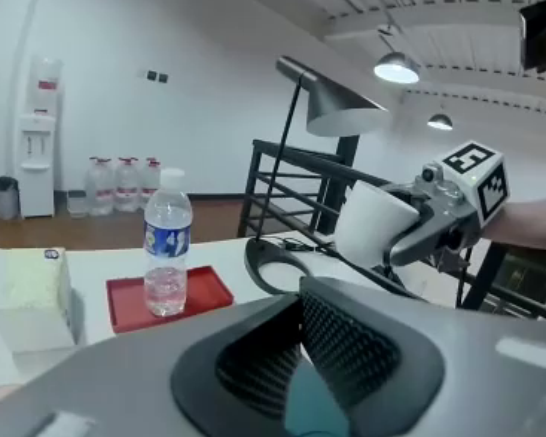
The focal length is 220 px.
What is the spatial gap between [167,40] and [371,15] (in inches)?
97.19

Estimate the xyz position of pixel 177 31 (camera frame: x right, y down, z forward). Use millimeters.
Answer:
(-1048, -1877, 1760)

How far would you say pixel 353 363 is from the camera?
7.5 cm

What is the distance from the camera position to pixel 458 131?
10.909 feet

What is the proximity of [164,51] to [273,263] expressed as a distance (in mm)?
2446

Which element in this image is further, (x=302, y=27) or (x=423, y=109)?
(x=423, y=109)

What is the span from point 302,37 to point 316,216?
2.469 meters

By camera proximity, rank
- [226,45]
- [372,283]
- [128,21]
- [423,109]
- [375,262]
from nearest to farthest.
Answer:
[375,262] < [372,283] < [128,21] < [226,45] < [423,109]

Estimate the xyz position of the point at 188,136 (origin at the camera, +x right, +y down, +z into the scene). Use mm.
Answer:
(-965, -894, 2337)

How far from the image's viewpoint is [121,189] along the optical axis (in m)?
2.003

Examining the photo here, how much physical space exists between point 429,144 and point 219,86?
4.154 m

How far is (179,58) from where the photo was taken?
190.8 cm

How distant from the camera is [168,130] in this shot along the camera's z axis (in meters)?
2.195

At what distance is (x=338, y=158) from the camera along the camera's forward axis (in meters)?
2.036

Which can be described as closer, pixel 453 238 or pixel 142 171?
pixel 453 238

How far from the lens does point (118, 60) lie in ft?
5.306

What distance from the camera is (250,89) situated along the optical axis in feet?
8.101

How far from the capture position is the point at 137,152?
211.9 centimetres

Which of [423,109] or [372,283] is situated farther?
[423,109]

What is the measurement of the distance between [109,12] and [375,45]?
3.621 meters

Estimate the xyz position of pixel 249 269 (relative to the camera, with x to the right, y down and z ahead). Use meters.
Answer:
(-0.052, 0.113, 0.502)

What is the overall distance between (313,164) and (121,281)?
0.979 m

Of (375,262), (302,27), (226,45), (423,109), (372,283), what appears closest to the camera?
(375,262)
